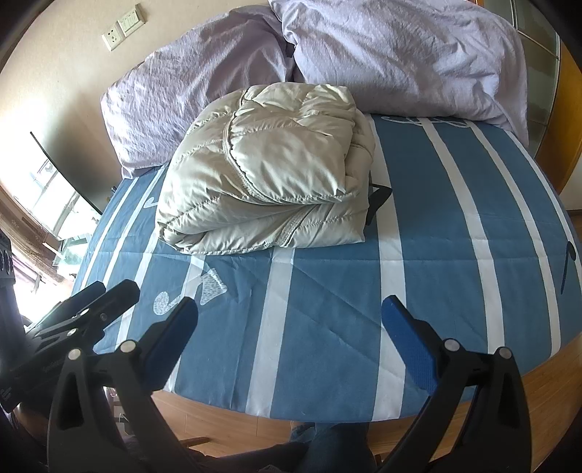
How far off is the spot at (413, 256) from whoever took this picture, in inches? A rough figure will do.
Estimated at 9 inches.
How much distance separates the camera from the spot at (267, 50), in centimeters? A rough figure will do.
The depth is 36 centimeters.
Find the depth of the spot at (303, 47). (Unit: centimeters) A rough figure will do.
It's roughly 32 centimeters from the lens.
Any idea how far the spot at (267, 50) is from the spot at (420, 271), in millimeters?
About 510 millimeters.
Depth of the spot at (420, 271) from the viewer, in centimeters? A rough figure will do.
About 22 centimeters.
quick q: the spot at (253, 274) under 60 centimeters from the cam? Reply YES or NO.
YES.
